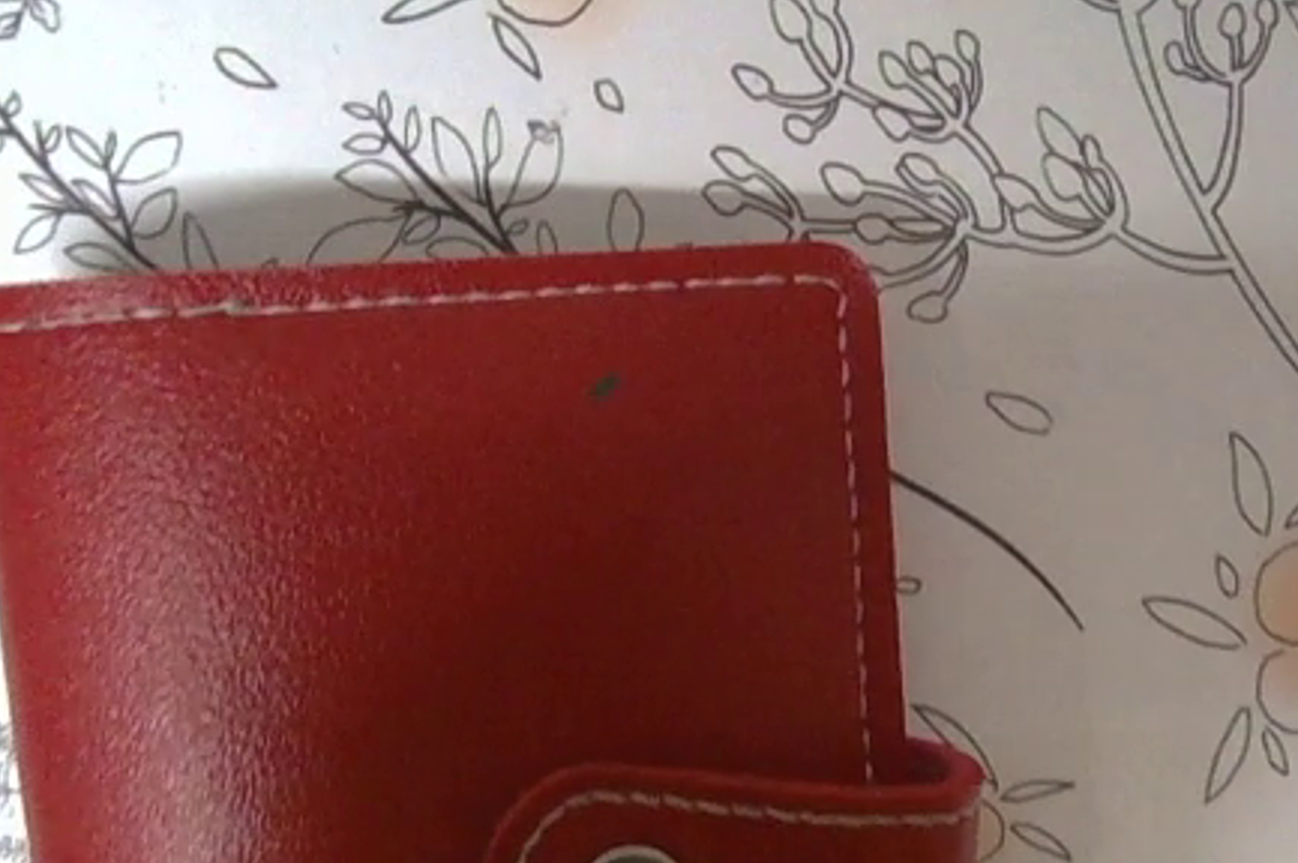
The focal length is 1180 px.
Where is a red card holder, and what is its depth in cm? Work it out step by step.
Position in the image: (445, 597)
Endpoints: (24, 790), (943, 746)
Apparent size = sqrt((943 - 24)^2 + (790 - 746)^2) = 920 px
Actual size: about 7.7 cm
Distance = focal length * actual size / apparent size = 1180 * 7.7 / 920 = 9.9 cm
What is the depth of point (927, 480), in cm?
11.2
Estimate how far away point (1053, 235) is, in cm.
11.0
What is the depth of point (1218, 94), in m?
0.109
